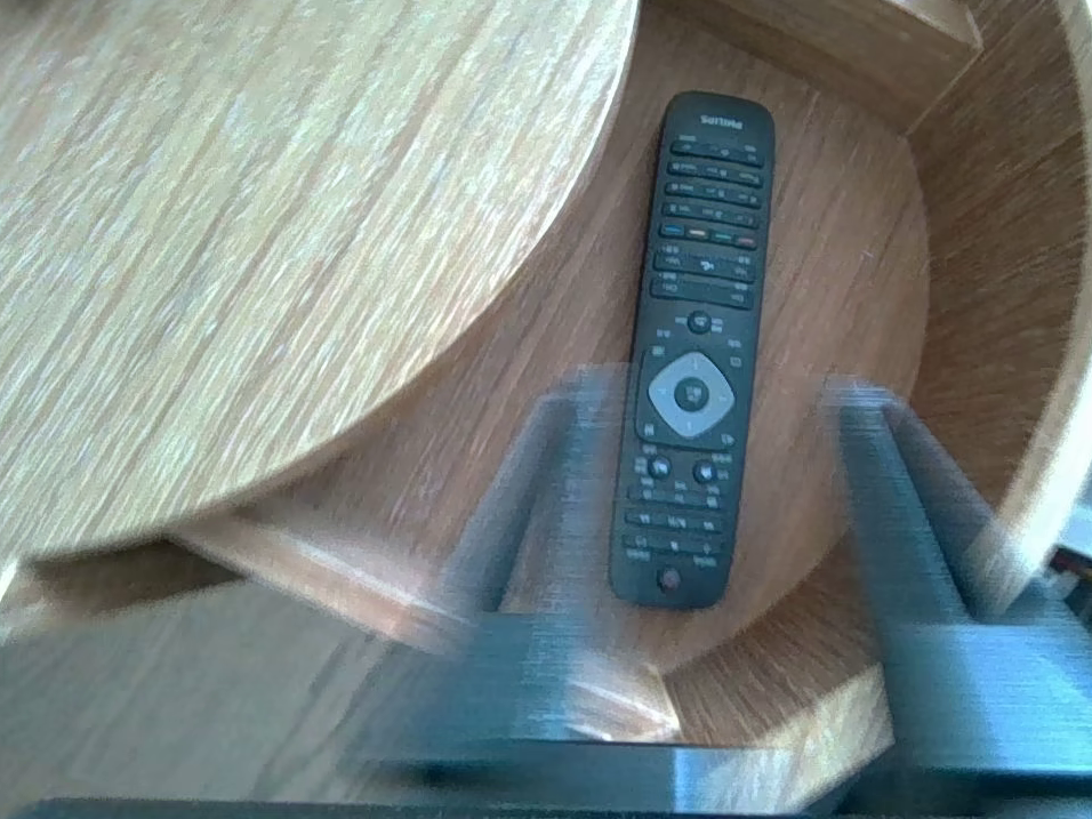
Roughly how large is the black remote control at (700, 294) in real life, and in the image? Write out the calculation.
Actual size ≈ 21.5 cm
Edges: (664, 607), (724, 96)
Size in the image = sqrt((724 - 664)^2 + (607 - 96)^2) = 515 px
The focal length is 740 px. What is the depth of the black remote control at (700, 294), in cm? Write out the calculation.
Depth = focal length * actual size / size in the image = 740 * 21.5 / 515 = 30.9 cm
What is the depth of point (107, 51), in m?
0.21
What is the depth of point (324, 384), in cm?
19.9
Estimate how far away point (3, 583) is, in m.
0.19
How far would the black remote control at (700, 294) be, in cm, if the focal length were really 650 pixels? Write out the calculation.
Depth = focal length * actual size / size in the image = 650 * 21.5 / 515 = 27.1 cm
